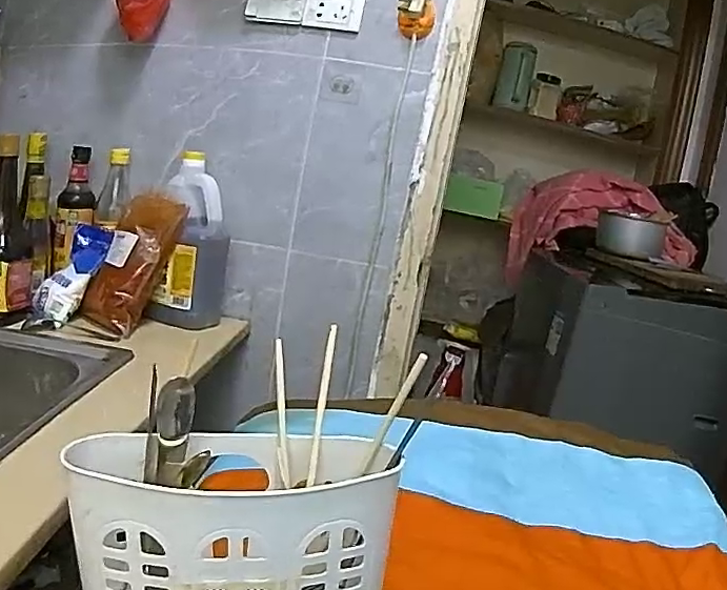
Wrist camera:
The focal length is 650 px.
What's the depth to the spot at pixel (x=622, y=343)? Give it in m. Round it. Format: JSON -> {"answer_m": 1.3}
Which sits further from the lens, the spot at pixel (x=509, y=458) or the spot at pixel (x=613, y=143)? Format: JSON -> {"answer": "spot at pixel (x=613, y=143)"}
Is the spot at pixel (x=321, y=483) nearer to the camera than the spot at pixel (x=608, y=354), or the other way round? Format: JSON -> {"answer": "spot at pixel (x=321, y=483)"}
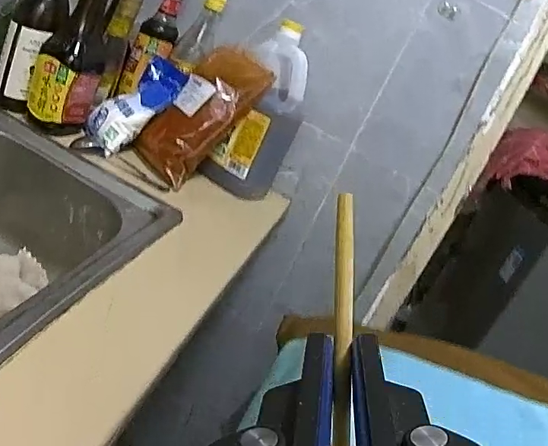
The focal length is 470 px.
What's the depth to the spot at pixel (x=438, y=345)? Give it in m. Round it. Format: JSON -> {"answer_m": 0.5}
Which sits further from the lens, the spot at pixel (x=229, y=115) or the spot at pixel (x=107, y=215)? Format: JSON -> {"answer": "spot at pixel (x=229, y=115)"}
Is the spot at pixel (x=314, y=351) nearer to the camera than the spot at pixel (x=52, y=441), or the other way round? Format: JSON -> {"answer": "spot at pixel (x=314, y=351)"}
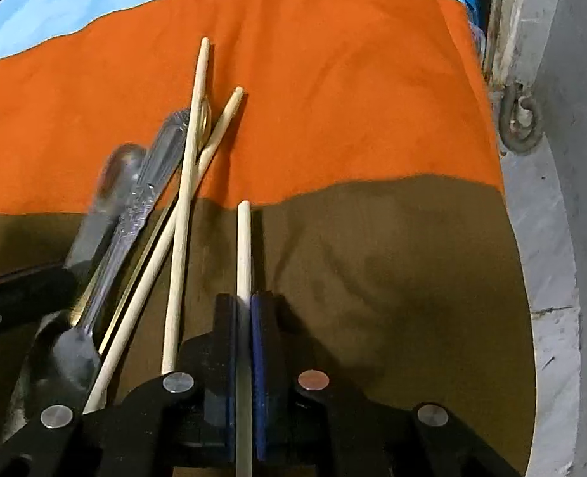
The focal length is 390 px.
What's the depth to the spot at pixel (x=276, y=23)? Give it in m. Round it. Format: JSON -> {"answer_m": 0.2}
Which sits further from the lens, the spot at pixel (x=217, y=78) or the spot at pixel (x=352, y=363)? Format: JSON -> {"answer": "spot at pixel (x=217, y=78)"}
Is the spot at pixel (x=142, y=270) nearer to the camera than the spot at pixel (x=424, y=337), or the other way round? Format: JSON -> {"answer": "spot at pixel (x=424, y=337)"}
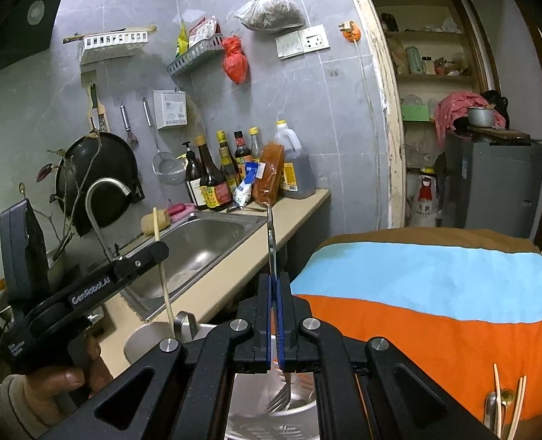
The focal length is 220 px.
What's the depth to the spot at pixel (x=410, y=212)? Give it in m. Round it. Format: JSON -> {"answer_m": 1.5}
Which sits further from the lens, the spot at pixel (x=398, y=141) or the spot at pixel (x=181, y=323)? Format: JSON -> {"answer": "spot at pixel (x=398, y=141)"}
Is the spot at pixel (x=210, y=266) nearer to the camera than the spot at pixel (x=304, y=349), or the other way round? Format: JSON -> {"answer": "spot at pixel (x=304, y=349)"}
